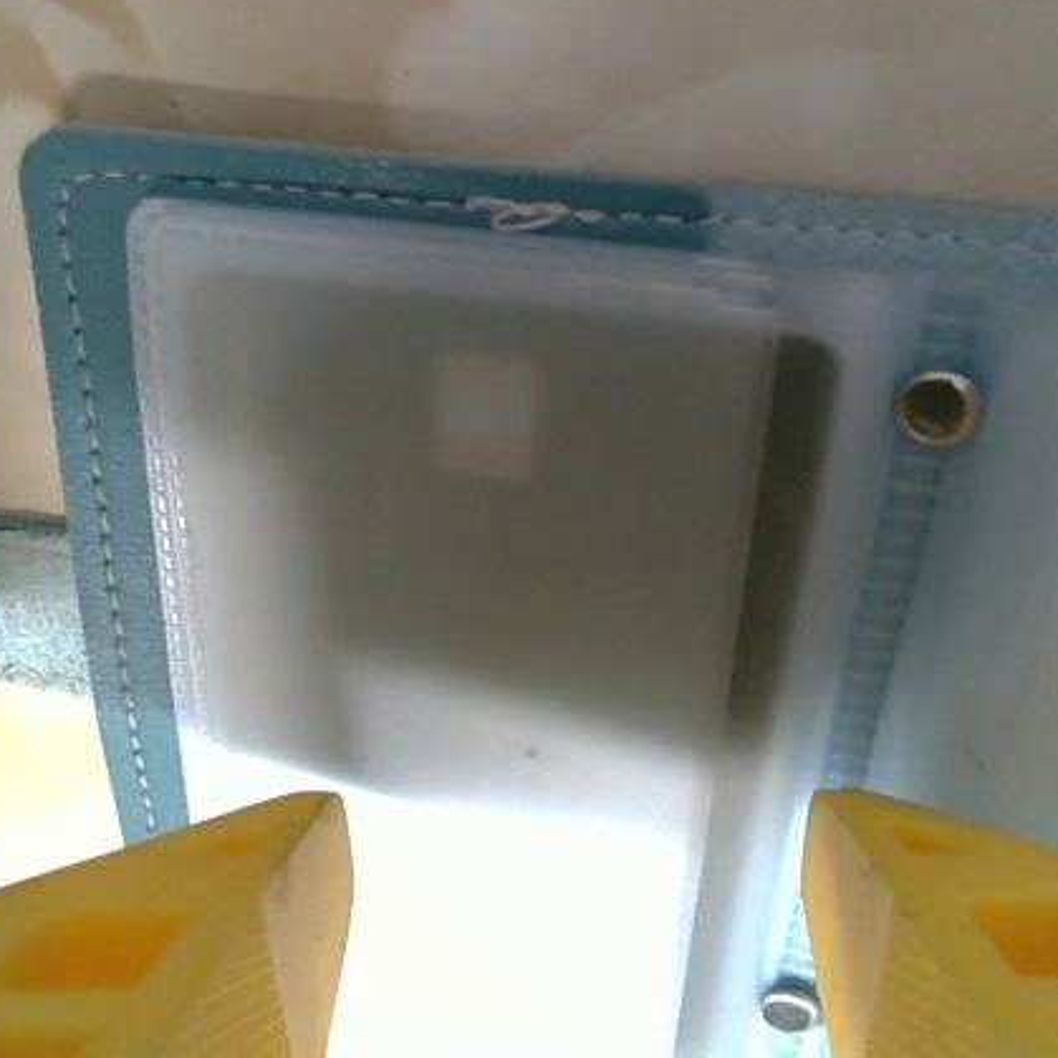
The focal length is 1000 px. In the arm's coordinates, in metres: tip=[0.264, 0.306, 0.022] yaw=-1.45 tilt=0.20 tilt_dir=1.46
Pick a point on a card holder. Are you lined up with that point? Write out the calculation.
Card holder: pixel (496, 503)
Spot straight below the gripper: (589, 791)
Offset right in the image ~ -0.008 m
Offset up in the image ~ 0.030 m
Image right, in the arm's axes = (cos(yaw), sin(yaw)) = (cos(-1.45), sin(-1.45)) = (0.121, -0.993)
Image up, in the arm's axes = (-sin(yaw), cos(yaw)) = (0.993, 0.121)
Move = offset right * image right + offset up * image up = -0.008 * (0.121, -0.993) + 0.030 * (0.993, 0.121) = (0.029, 0.012) m
Target = tip + move = (0.264, 0.306) + (0.029, 0.012) = (0.293, 0.318) m
Distance to move = sqrt(0.029**2 + 0.012**2) = 0.031 m
Lined up (within 0.02 m)? 0.031 >= 0.02, so no
